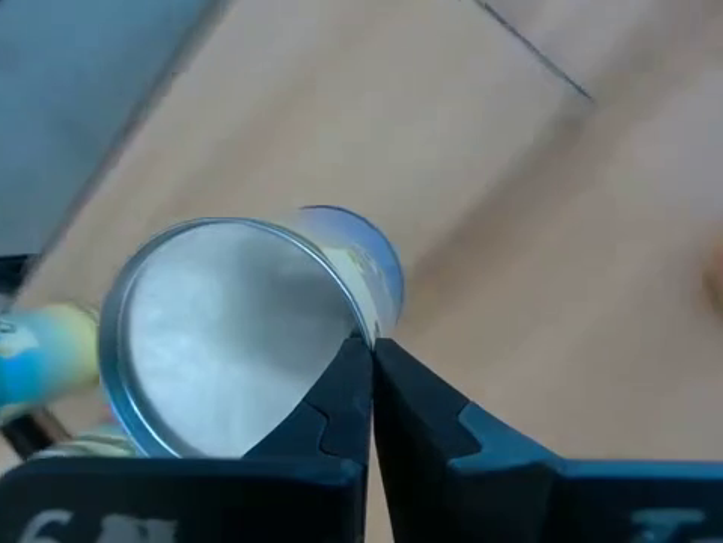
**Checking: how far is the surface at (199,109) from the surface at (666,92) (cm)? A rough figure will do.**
about 28 cm

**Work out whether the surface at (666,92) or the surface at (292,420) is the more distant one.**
the surface at (666,92)

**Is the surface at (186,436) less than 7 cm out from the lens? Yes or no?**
no

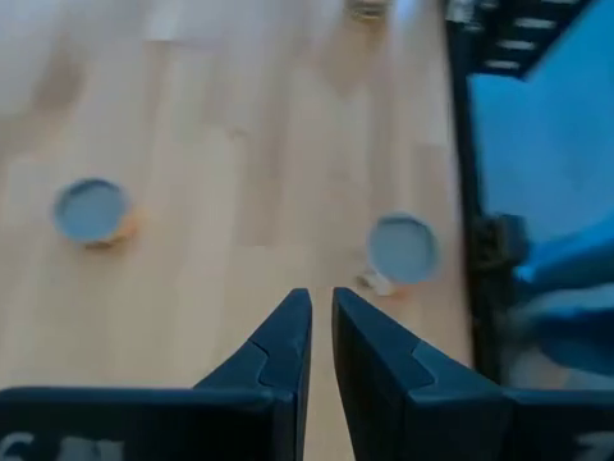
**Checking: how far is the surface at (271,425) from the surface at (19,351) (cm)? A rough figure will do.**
about 41 cm

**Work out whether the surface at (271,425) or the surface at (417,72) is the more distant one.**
the surface at (417,72)

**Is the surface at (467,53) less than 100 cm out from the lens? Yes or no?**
yes

